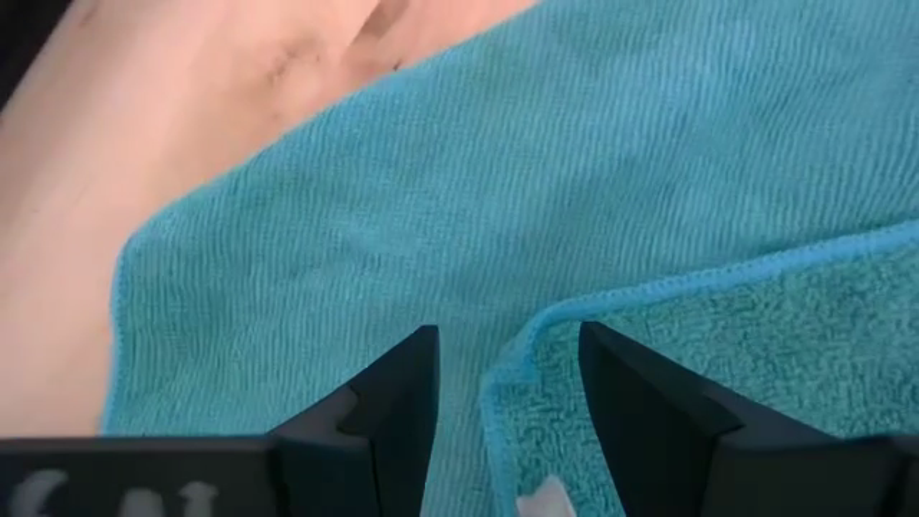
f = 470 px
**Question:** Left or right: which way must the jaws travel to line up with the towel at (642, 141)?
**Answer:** right

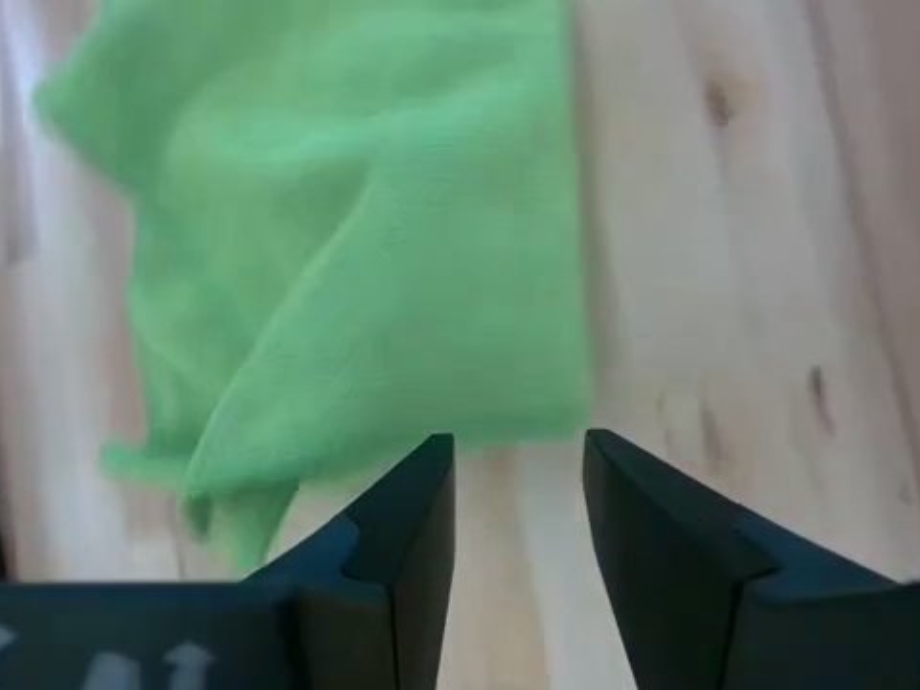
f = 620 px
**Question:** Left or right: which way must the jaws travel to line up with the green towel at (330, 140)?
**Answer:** left

